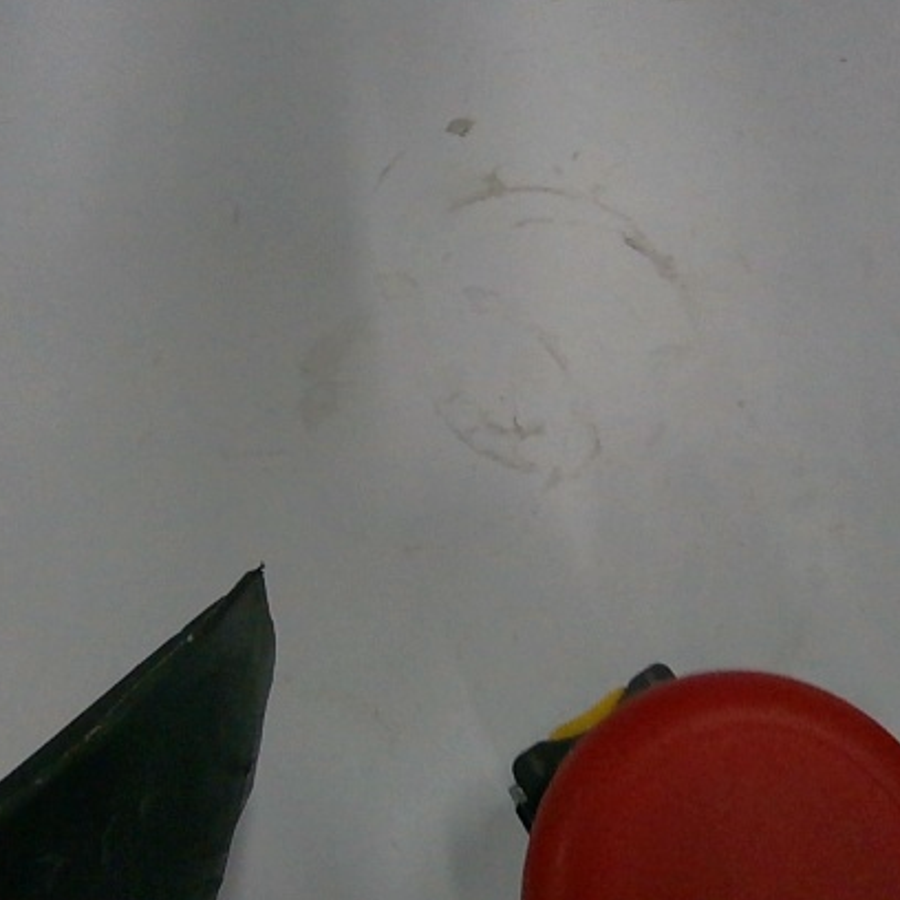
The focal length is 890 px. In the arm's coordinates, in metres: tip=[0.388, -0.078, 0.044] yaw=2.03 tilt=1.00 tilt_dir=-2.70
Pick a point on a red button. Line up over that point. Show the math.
Red button: at (751, 817)
Spot straight below the gripper: (607, 701)
Error right in the image ≈ 0.008 m
Error up in the image ≈ -0.021 m
Image right, in the arm's axes = (cos(yaw), sin(yaw)) = (cos(2.03), sin(2.03)) = (-0.443, 0.896)
Image up, in the arm's axes = (-sin(yaw), cos(yaw)) = (-0.896, -0.443)
Move = error right · image right + error up · image up = 0.008 · (-0.443, 0.896) + (-0.021) · (-0.896, -0.443) = (0.015, 0.016) m
New position = tip + move = (0.388, -0.078) + (0.015, 0.016) = (0.403, -0.062) m
Distance to move = √(0.015² + 0.016²) = 0.022 m
Lined up already (within 0.02 m)? 0.022 ≥ 0.02, so no
